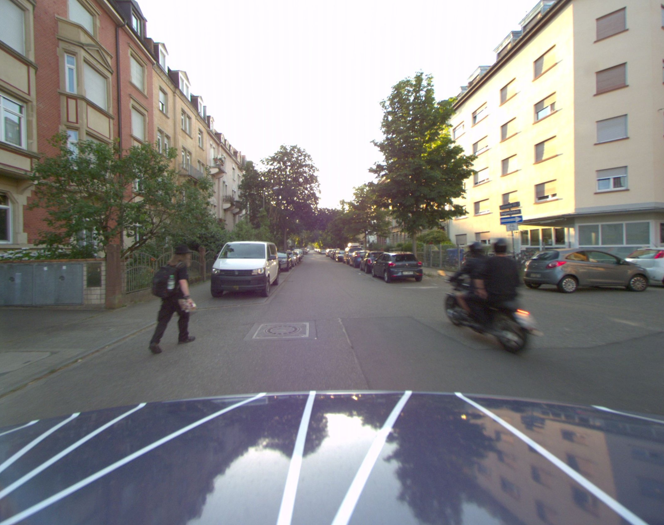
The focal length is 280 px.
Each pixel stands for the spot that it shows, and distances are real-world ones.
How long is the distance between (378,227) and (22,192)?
2473 centimetres

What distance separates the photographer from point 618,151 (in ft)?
53.5

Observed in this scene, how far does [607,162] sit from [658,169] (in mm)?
2070

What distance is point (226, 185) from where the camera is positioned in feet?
121

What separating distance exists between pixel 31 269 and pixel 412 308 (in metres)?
10.3

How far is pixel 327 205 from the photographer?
34033 mm

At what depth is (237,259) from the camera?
9.70 metres

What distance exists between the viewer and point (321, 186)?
1343 inches

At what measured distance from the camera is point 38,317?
6.86 m

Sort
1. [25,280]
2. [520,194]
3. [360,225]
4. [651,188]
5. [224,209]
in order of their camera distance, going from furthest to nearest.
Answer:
[224,209], [360,225], [520,194], [651,188], [25,280]

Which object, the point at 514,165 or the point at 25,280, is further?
the point at 514,165

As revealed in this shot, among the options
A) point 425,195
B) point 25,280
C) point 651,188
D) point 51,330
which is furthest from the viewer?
point 651,188

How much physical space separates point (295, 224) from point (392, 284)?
21.9m

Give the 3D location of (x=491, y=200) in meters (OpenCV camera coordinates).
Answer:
(13.62, -5.42, 25.30)

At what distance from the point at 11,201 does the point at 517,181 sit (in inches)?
1145

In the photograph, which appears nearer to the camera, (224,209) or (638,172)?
(638,172)

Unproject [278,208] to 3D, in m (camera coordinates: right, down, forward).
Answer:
(-6.77, -6.73, 34.56)

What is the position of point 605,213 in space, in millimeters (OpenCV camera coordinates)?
(14487, -2669, 16089)

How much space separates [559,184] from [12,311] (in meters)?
26.1

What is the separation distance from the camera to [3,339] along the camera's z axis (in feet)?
16.7

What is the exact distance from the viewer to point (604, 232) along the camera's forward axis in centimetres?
1695

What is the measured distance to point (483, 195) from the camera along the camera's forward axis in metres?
26.4
